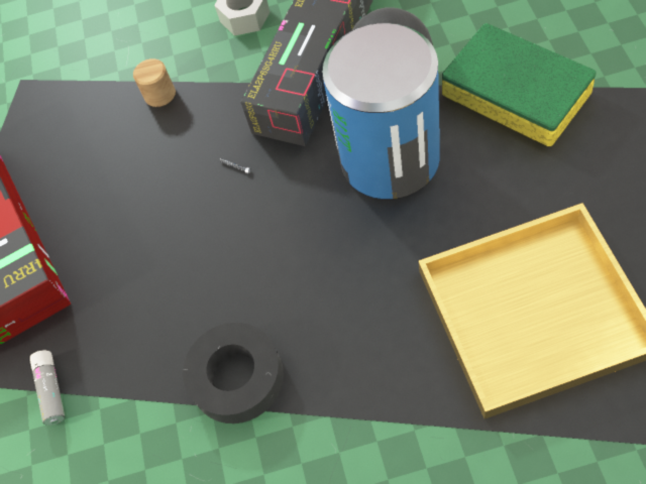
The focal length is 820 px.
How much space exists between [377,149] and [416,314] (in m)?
0.11

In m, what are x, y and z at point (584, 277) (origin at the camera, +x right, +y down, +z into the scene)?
(0.175, 0.024, 0.545)

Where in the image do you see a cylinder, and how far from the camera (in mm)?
(153, 83), 647 mm

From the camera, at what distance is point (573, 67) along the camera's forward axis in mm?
604

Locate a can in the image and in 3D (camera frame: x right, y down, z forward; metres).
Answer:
(385,109), at (0.038, -0.082, 0.505)

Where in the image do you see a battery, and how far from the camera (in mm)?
[46, 387], 546 mm

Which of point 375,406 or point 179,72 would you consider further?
point 179,72

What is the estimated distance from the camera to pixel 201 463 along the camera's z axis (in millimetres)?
522

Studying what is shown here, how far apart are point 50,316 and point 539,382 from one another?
34.3cm

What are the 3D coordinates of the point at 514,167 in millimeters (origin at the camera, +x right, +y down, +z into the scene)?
(140, -54, 598)

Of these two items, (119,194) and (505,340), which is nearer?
(505,340)

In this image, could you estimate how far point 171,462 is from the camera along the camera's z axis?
52.5 cm

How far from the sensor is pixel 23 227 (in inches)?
22.90

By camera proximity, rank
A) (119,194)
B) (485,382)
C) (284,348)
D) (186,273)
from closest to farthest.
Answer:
(485,382) → (284,348) → (186,273) → (119,194)

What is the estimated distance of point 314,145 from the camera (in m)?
0.63

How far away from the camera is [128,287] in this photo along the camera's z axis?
1.942 ft

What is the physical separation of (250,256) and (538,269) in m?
0.20

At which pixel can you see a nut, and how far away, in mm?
(242, 17), 684 mm

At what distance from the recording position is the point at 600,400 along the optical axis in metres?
0.51

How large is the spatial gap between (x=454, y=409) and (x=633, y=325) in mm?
128

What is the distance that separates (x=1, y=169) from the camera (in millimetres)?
632
